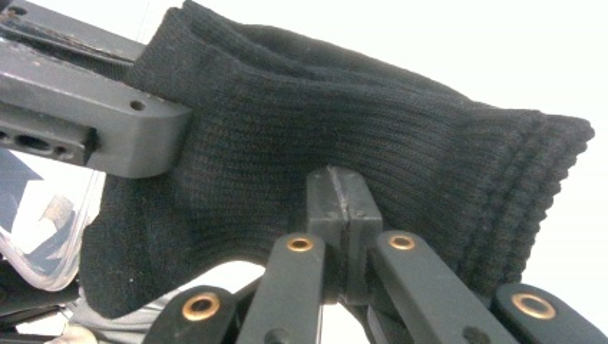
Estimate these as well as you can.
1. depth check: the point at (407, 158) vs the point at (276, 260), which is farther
point at (407, 158)
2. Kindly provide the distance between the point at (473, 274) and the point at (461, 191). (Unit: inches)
0.9
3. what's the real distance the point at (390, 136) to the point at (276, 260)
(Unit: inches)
2.1
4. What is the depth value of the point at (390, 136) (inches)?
3.8
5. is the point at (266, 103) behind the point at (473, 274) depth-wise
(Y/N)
Y
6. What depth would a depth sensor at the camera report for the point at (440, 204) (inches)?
3.5
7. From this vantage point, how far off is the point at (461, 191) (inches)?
3.4
